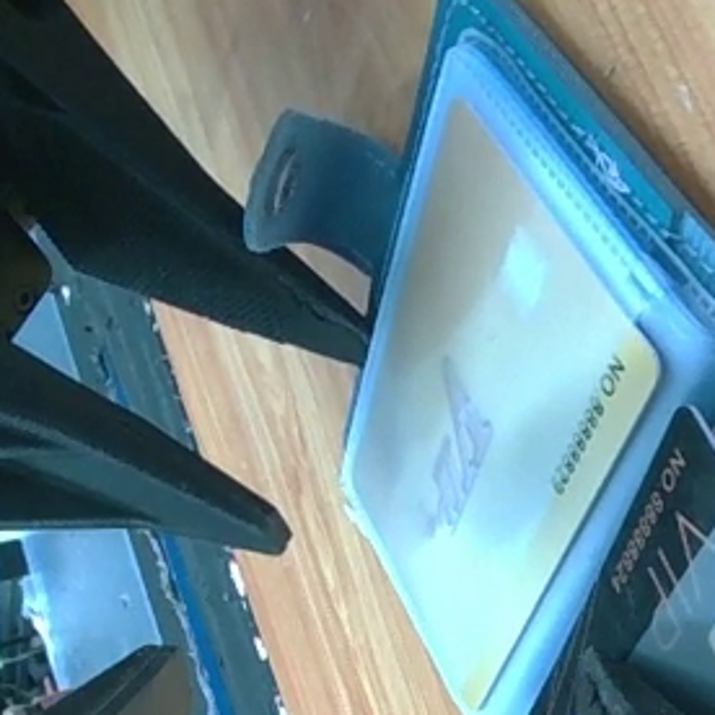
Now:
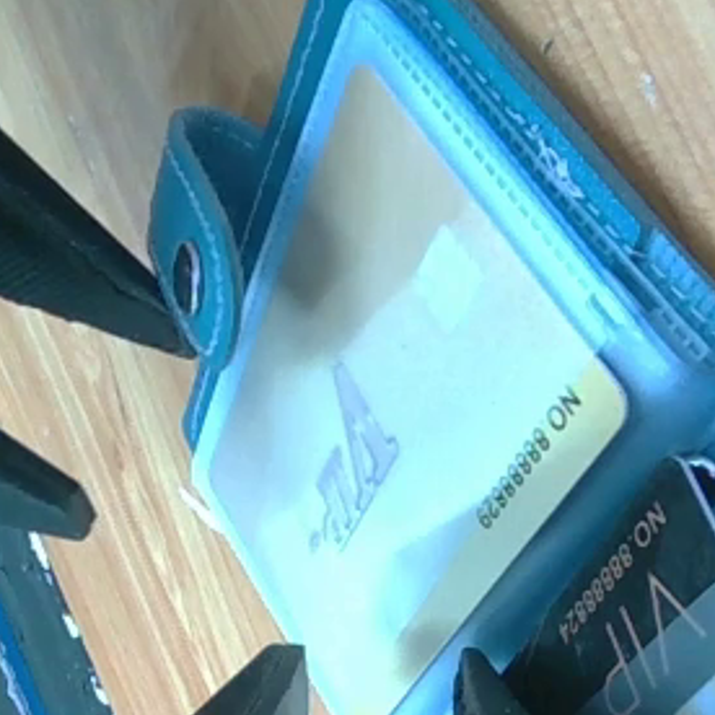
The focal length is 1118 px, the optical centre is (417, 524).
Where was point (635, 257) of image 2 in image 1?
[671, 240]
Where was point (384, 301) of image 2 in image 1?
[482, 300]
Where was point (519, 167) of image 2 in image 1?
[577, 171]
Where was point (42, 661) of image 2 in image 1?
[237, 685]
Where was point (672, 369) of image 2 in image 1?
[697, 332]
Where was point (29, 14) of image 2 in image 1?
[237, 99]
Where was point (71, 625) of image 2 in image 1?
[260, 647]
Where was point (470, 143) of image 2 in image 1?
[540, 154]
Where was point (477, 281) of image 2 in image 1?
[547, 271]
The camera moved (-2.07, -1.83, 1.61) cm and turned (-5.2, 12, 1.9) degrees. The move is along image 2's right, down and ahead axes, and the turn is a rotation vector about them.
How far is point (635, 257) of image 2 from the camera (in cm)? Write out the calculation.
Same point in image 1: (671, 240)
Lens distortion: small
Corrected for the turn = (671, 240) rotated by (5.2, -12, -1.9) degrees = (425, 133)
Shift in x = 425 - 635 = -210 px
Pixels from centre = 425 - 417 = 8 px
Depth = (focal length * move right - pixels from centre * move ahead) / shift = (1118 * (-2.07) - 8 * 1.61) / (-210) = (-2314.26 - 12.88) / (-210) = -2327.14 / (-210) = 11.1 cm
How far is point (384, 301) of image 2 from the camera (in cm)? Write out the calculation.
Same point in image 1: (482, 300)
Lens distortion: small
Corrected for the turn = (482, 300) rotated by (5.2, -12, -1.9) degrees = (236, 191)
Shift in x = 236 - 384 = -148 px
Pixels from centre = 236 - 417 = -181 px
Depth = (focal length * move right - pixels from centre * move ahead) / shift = (1118 * (-2.07) - (-181) * 1.61) / (-148) = (-2314.26 - (-291.41)) / (-148) = -2022.85 / (-148) = 13.7 cm
